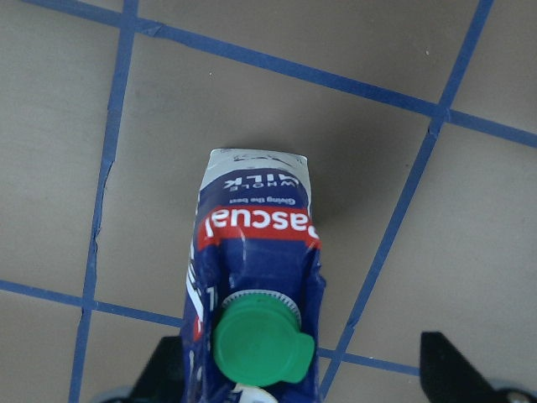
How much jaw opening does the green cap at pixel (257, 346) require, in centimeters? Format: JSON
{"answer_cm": 3.4}
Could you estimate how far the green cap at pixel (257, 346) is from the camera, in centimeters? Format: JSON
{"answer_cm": 13.3}
